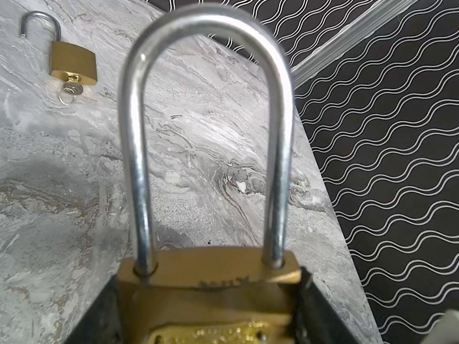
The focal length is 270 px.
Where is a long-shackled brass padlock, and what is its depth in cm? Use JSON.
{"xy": [225, 338], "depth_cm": 7.7}
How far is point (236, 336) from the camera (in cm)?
7.8
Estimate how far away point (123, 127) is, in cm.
7.0
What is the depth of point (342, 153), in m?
0.668
